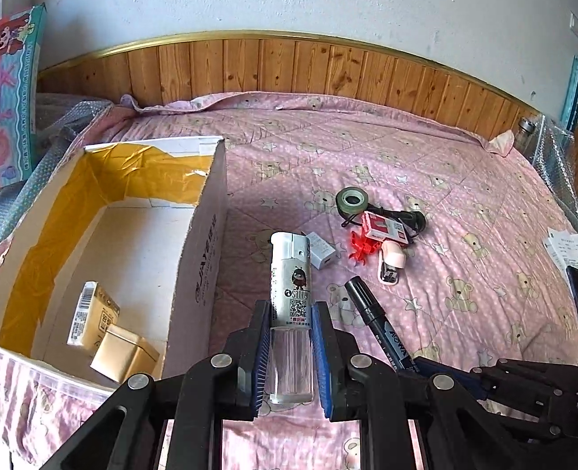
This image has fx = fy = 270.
Would you say the spot at (492, 164) lies more than 1.3 m from where the camera is? (Y/N)
Answer: N
Would the spot at (60, 295) be farther from the viewpoint than the spot at (372, 197)? (Y/N)
Answer: N
Going by depth from the camera, is the spot at (520, 198) the nearer one relative to the spot at (320, 226)? (Y/N)
Answer: N
Please identify which of the spot at (101, 89) and the spot at (473, 285) is nearest the camera.
Answer: spot at (473, 285)
